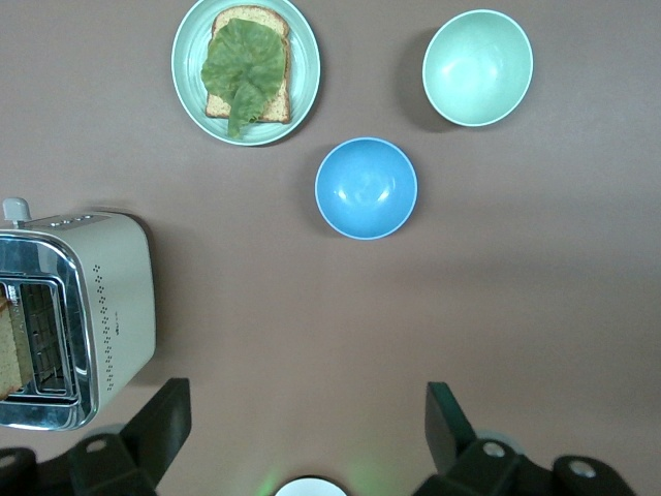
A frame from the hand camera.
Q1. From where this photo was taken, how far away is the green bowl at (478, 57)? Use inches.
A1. 20.8 in

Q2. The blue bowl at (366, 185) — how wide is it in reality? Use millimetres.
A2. 135 mm

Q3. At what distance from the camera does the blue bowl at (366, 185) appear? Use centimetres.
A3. 57.2 cm

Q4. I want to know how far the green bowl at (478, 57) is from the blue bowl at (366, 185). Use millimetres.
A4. 224 mm

